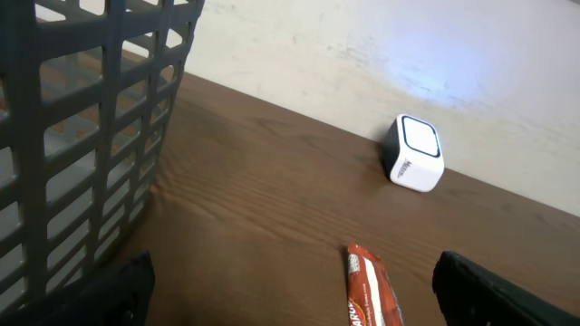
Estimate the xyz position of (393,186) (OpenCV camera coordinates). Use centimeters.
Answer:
(17.3, 4.0, 50.0)

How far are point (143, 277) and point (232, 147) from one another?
0.34m

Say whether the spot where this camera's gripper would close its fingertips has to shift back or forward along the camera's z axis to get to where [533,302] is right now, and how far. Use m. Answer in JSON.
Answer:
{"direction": "back", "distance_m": 0.033}

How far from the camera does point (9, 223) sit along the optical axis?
10.8cm

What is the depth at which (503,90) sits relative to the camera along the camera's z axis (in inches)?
21.71

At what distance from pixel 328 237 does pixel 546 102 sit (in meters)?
0.53

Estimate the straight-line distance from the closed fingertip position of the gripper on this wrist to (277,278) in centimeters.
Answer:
20.1

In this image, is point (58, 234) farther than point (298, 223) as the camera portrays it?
No

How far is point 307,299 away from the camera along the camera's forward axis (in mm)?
274

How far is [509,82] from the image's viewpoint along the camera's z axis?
544 mm

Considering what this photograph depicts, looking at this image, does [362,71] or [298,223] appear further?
[362,71]

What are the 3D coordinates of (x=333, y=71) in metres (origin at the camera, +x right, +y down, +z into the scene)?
(0.079, -0.173, 0.558)

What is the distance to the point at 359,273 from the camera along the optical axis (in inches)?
11.63

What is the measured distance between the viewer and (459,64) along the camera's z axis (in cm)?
53.4

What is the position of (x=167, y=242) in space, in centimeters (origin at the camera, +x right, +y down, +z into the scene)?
(-11.5, 7.3, 27.0)

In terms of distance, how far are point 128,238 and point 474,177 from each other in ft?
2.25

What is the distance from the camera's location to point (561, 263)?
49.1cm

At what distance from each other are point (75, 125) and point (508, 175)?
2.565 feet

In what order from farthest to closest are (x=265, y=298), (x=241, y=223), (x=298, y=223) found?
1. (x=298, y=223)
2. (x=241, y=223)
3. (x=265, y=298)

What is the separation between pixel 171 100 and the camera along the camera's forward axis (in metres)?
0.20

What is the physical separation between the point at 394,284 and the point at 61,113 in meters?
0.33

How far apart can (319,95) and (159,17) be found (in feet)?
1.55

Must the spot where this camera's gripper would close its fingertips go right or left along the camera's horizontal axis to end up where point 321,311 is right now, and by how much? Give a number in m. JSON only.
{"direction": "right", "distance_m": 0.028}

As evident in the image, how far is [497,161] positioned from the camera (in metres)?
0.63

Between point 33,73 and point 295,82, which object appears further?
point 295,82

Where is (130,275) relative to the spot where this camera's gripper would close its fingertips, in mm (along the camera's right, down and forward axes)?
(-47, 0, -9)

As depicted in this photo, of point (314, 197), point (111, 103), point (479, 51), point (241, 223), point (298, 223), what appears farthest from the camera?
point (479, 51)
